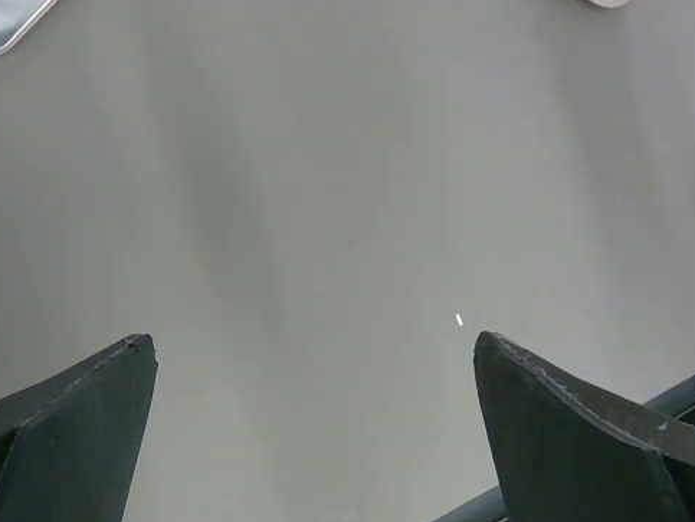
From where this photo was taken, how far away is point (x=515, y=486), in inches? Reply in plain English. From where the picture was taken, point (x=515, y=486) is about 4.7 inches away.
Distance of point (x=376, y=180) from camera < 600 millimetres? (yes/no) yes
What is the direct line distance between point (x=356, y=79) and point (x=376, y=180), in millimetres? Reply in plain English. The distance from point (x=356, y=79) to point (x=376, y=180) is 59 millimetres.
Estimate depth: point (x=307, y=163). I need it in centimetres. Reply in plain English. Measured from the camera, point (x=307, y=163) is 31.7 centimetres away.
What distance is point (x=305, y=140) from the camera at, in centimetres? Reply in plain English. Point (x=305, y=140) is at a depth of 31.6 centimetres.
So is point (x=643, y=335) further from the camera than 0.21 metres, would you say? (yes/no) yes
